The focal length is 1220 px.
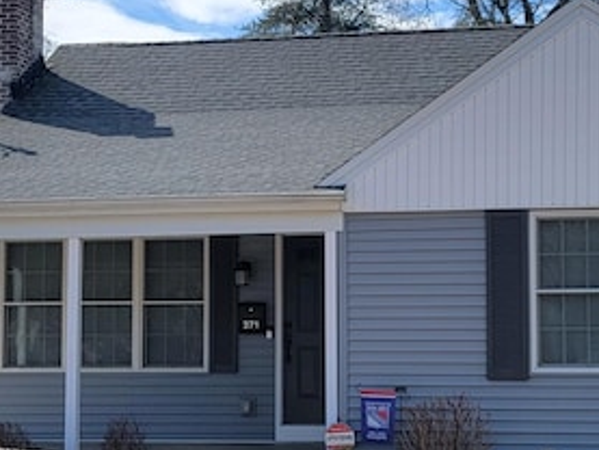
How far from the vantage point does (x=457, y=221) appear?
36.5 feet

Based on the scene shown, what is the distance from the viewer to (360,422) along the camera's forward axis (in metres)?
11.1

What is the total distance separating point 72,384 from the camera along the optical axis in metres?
11.7

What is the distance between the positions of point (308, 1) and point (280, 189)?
76.0 ft

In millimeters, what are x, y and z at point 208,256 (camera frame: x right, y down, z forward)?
(-967, 337, 13016)

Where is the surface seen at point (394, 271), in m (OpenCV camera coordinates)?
(0.89, 0.43, 11.27)

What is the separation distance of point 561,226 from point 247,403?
3946 millimetres

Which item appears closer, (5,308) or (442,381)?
(442,381)

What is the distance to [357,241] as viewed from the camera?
37.3 ft

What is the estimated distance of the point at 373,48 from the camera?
14.8 meters

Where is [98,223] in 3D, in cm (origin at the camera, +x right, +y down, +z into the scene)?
(-193, -1, 1178)

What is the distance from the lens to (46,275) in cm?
1347

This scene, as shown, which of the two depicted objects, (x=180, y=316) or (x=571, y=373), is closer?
(x=571, y=373)

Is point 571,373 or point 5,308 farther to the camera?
point 5,308

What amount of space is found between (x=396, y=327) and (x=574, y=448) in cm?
193

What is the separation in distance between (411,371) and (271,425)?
7.61 feet

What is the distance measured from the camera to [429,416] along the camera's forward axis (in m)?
10.8

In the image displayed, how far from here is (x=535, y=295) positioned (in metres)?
10.9

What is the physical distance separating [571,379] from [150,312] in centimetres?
475

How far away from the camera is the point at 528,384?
428 inches

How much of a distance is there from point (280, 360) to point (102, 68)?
15.9 ft
